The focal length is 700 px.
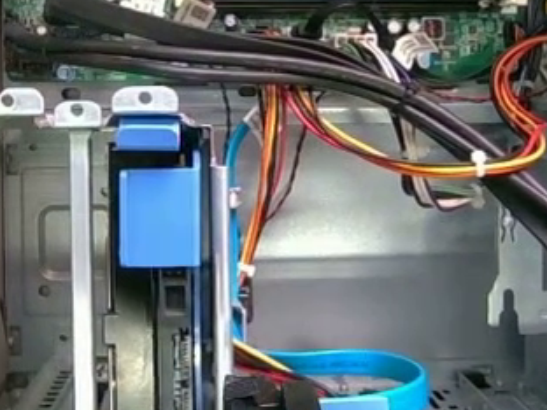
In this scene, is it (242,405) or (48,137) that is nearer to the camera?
(242,405)

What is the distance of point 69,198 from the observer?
0.331 m

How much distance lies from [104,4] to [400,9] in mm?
141

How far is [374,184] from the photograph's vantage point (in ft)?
1.140

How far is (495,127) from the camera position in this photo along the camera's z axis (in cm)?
33.1

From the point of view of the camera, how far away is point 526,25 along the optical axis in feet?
1.081

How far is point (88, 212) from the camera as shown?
18.5 cm

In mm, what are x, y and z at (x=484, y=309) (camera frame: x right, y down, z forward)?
(105, 51, 359)

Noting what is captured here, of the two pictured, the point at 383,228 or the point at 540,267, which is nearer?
the point at 540,267

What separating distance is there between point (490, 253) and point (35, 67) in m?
0.237

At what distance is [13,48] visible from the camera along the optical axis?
0.976ft

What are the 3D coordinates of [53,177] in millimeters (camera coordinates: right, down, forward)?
(-106, -13, 329)

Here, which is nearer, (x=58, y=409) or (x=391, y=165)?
(x=391, y=165)

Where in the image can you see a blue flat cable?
(409, 391)

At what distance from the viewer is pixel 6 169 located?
325mm

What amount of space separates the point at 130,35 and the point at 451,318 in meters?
0.213

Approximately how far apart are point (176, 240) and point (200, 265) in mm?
12

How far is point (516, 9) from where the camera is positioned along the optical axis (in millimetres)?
327
